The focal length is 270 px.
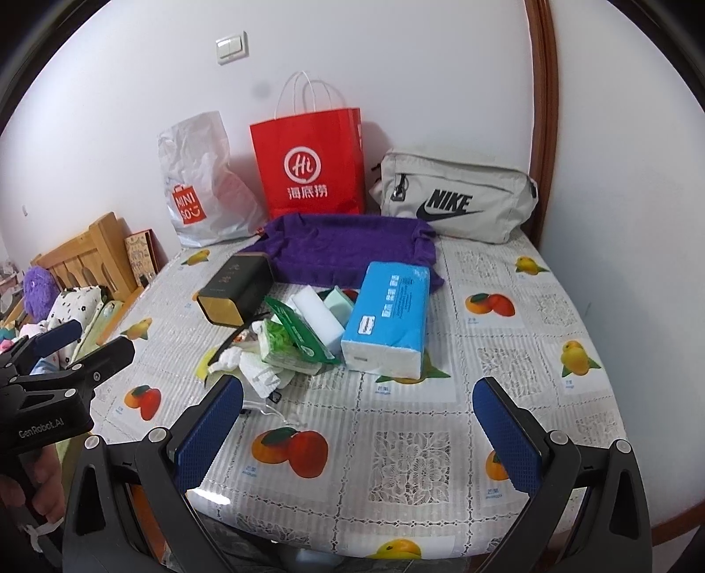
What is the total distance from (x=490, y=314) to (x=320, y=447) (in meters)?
0.300

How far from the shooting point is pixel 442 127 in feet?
1.850

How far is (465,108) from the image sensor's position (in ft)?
1.716

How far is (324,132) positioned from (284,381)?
481 millimetres

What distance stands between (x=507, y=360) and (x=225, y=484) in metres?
0.366

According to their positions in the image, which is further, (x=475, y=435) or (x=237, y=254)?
(x=237, y=254)

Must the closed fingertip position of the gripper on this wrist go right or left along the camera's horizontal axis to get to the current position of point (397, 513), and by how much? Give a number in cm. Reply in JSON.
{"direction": "right", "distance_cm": 3.5}

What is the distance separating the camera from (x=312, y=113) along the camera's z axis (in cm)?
45.9

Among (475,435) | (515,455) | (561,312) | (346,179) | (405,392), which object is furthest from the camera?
(346,179)

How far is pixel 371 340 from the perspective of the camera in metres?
0.285

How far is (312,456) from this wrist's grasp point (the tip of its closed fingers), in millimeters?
173

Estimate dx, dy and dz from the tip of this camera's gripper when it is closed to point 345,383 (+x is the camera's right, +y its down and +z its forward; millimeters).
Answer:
(-16, 62, 179)

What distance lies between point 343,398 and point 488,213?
1.520 ft

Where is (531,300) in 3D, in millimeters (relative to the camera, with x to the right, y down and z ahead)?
(293, 1, 393)

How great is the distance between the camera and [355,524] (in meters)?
0.184

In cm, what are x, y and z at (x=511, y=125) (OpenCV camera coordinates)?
(40.9, -46.5, 52.8)

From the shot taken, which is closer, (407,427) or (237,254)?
(407,427)

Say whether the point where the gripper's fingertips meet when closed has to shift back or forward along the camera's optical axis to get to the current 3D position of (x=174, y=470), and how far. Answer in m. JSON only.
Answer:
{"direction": "back", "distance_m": 0.076}

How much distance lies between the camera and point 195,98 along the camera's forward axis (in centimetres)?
50.7

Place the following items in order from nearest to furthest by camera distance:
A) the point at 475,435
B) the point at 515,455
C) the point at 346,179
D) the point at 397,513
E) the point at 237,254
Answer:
the point at 515,455
the point at 397,513
the point at 475,435
the point at 237,254
the point at 346,179

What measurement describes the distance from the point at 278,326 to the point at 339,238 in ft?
1.036

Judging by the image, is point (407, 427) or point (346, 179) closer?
point (407, 427)

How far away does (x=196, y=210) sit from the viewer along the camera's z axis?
526 millimetres

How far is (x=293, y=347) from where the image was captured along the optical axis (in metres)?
0.299

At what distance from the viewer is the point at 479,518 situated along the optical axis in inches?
6.81

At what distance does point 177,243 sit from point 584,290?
49.20 inches

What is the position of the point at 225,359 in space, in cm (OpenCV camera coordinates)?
(-15.6, 7.0, 28.8)
